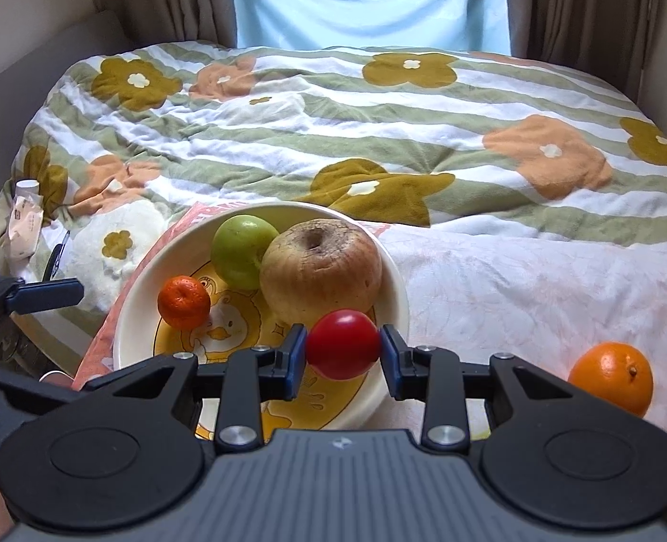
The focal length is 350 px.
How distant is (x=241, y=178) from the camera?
0.676m

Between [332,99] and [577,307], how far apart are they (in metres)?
0.752

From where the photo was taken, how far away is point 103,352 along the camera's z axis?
233 mm

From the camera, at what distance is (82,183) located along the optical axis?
69.7 cm

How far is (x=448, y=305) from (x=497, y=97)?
73.9cm

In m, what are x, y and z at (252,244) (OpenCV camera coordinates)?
(-0.053, -0.017, 0.228)

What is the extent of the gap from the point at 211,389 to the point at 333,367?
0.052 m

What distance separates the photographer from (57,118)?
73.0cm

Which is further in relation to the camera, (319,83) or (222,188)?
(319,83)

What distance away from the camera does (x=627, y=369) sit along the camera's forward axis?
0.458 ft

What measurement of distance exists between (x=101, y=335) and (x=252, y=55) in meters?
1.071

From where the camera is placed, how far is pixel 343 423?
0.167 m

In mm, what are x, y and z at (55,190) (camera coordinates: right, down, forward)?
(-708, -189, 678)

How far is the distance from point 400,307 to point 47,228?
2.901 ft

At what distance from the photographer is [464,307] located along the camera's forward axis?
9.11 inches

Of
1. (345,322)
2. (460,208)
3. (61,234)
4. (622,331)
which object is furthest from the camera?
(61,234)

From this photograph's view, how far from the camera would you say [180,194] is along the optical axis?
0.679 m

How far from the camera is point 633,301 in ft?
0.678

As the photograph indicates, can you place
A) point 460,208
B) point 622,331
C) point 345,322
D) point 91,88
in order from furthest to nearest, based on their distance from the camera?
point 91,88
point 460,208
point 622,331
point 345,322

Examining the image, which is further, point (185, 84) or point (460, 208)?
point (185, 84)

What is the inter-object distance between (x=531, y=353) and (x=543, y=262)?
0.279 feet

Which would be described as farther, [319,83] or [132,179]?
[319,83]

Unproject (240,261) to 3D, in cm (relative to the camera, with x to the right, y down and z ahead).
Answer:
(-6.2, -0.6, 22.9)
